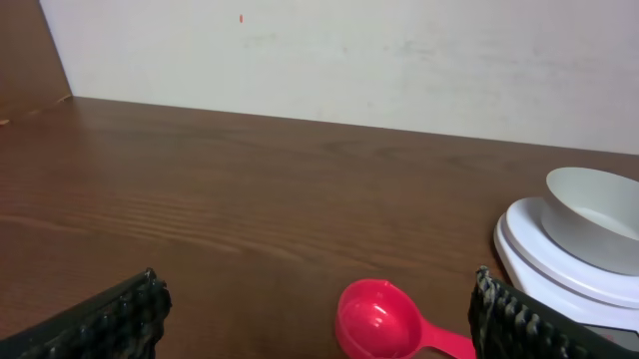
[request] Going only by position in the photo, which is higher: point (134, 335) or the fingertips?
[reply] In the photo, the fingertips appear higher than point (134, 335).
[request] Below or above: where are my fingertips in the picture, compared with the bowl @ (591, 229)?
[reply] In the picture, the fingertips are below the bowl @ (591, 229).
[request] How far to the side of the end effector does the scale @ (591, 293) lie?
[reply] To be in line with the scale, the fingertips should slide 0.221 m to the right.
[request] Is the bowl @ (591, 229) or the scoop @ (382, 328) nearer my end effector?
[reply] Of the scoop @ (382, 328) and the bowl @ (591, 229), the fingertips are closer to the scoop.
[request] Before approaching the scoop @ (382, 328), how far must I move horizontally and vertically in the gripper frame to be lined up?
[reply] Aligning the claw with the scoop @ (382, 328) in the tool frame takes 0.048 m to the right and 0.142 m down.
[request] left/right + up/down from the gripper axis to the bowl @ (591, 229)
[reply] The alignment correction needed for the bowl @ (591, 229) in the end effector's frame is 0.216 m to the right and 0.076 m down.
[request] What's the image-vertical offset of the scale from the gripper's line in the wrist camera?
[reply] Measured in the wrist cam image, the scale's vertical distance from the end effector's aim line is 0.127 m down.
